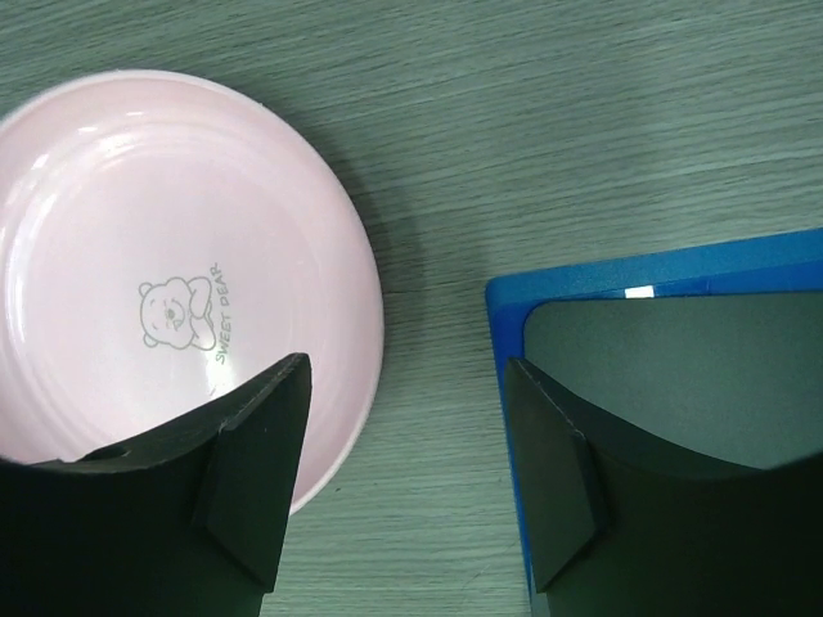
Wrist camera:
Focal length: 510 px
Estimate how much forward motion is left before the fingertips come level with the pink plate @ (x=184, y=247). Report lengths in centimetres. ~8.1 centimeters.
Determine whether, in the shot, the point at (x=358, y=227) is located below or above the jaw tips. Above.
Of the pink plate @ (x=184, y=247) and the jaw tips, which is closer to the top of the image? The pink plate @ (x=184, y=247).
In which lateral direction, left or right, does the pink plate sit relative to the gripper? Left.
